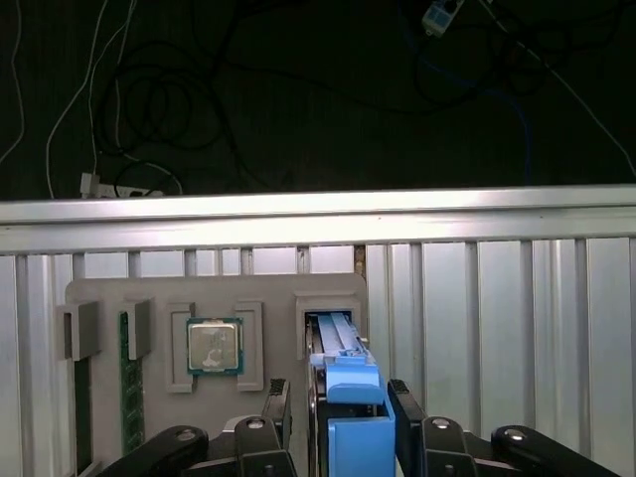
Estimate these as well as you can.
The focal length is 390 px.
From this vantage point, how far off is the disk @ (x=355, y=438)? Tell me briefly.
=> In camera coordinates, the disk @ (x=355, y=438) has a depth of 11.7 cm.
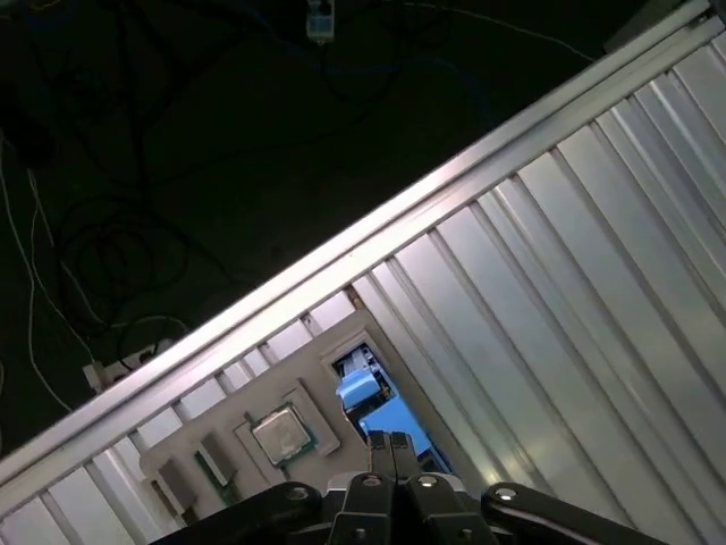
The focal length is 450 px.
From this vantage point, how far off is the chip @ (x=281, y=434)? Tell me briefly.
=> In camera coordinates, the chip @ (x=281, y=434) has a depth of 32.6 cm.
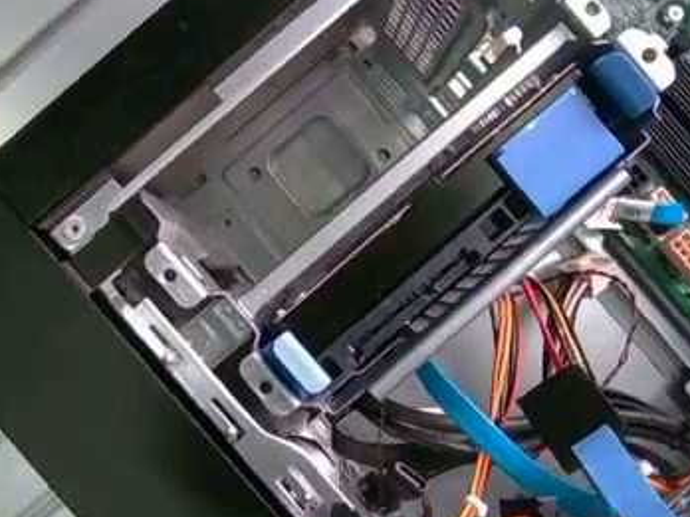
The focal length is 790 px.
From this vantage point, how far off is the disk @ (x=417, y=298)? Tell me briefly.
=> In camera coordinates, the disk @ (x=417, y=298) has a depth of 19.8 cm.
